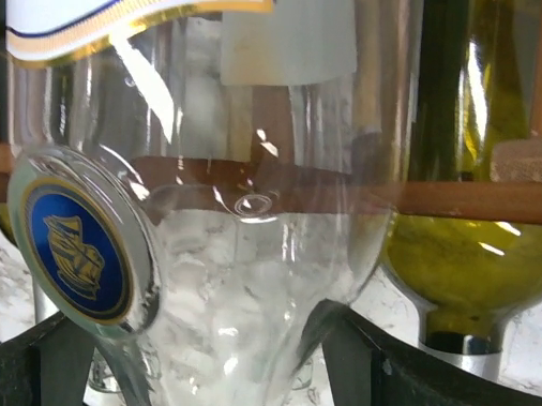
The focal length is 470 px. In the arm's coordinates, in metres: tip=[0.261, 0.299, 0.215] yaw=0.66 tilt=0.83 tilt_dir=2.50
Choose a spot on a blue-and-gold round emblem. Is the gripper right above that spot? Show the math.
Blue-and-gold round emblem: at (80, 254)
Spot straight below the gripper: (210, 310)
Gap right in the image ≈ -0.002 m
Gap up in the image ≈ 0.024 m
Image right, in the arm's axes = (cos(yaw), sin(yaw)) = (cos(0.66), sin(0.66)) = (0.790, 0.613)
Image up, in the arm's axes = (-sin(yaw), cos(yaw)) = (-0.613, 0.790)
Move = gap right × image right + gap up × image up = -0.002 × (0.790, 0.613) + 0.024 × (-0.613, 0.790) = (-0.016, 0.018) m
Goal = tip + move = (0.261, 0.299) + (-0.016, 0.018) = (0.245, 0.317) m
Length of the move = √((-0.016)² + 0.018²) = 0.024 m
Lined up (within 0.02 m)? 0.024 ≥ 0.02, so no
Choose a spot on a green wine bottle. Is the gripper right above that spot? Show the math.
Green wine bottle: at (475, 269)
Spot straight below the gripper: (210, 310)
Gap right in the image ≈ 0.083 m
Gap up in the image ≈ 0.011 m
Image right, in the arm's axes = (cos(yaw), sin(yaw)) = (cos(0.66), sin(0.66)) = (0.790, 0.613)
Image up, in the arm's axes = (-sin(yaw), cos(yaw)) = (-0.613, 0.790)
Move = gap right × image right + gap up × image up = 0.083 × (0.790, 0.613) + 0.011 × (-0.613, 0.790) = (0.059, 0.060) m
Goal = tip + move = (0.261, 0.299) + (0.059, 0.060) = (0.320, 0.359) m
Length of the move = √(0.059² + 0.060²) = 0.084 m
Lined up (within 0.02 m)? 0.084 ≥ 0.02, so no
